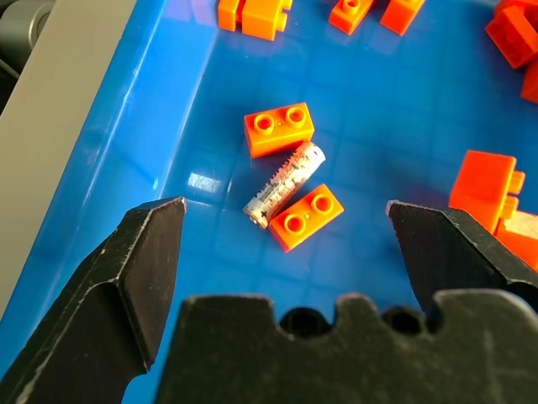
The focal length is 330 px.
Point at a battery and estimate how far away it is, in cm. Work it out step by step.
Location: (298, 168)
Endpoints: (252, 220), (317, 146)
Apparent size = sqrt((317 - 252)^2 + (220 - 146)^2) = 98 px
Physical size ≈ 4.5 cm
Distance from the camera = focal length * physical size / apparent size = 330 * 4.5 / 98 = 15.2 cm
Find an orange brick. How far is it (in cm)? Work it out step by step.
Location: (318, 208)
Endpoints: (276, 238), (334, 196)
Apparent size = sqrt((334 - 276)^2 + (238 - 196)^2) = 72 px
Physical size ≈ 3.0 cm
Distance from the camera = focal length * physical size / apparent size = 330 * 3.0 / 72 = 13.8 cm
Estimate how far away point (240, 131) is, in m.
0.166
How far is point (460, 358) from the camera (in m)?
0.044
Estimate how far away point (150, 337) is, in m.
0.069
